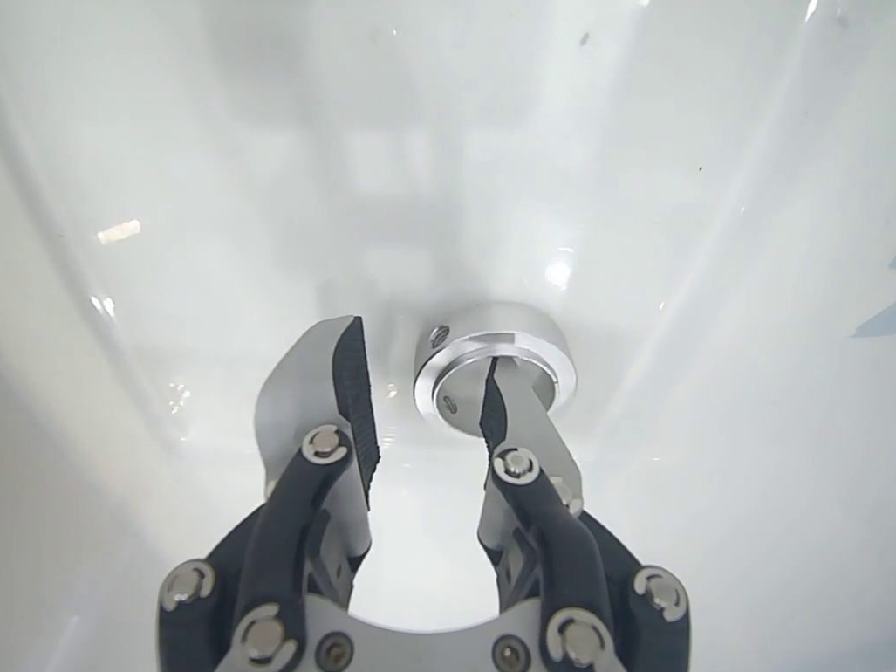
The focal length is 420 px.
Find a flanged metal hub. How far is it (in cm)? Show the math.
Pixel: (454, 355)
Endpoints: (414, 394), (565, 339)
Size in the image = √((565 − 414)² + (394 − 339)²) = 161 px
True size ≈ 4.7 cm
Distance from the camera = focal length × true size / size in the image = 420 × 4.7 / 161 = 12.3 cm
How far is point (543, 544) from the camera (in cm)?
7.3
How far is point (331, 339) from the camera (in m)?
0.105
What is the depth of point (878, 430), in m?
0.171
